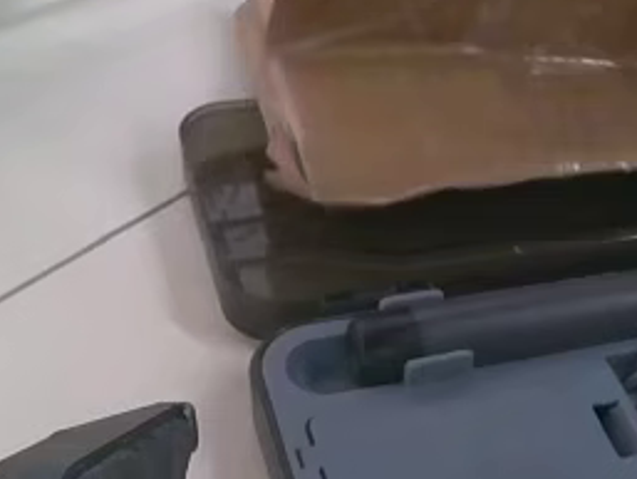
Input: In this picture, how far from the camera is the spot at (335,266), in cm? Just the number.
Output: 23.9
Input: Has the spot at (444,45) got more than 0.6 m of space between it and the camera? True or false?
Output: False.
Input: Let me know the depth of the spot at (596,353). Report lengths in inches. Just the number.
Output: 8.3
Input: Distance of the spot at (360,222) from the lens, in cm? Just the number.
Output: 25.2
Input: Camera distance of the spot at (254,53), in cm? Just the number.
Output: 27.6
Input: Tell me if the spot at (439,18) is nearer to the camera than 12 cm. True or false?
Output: False.
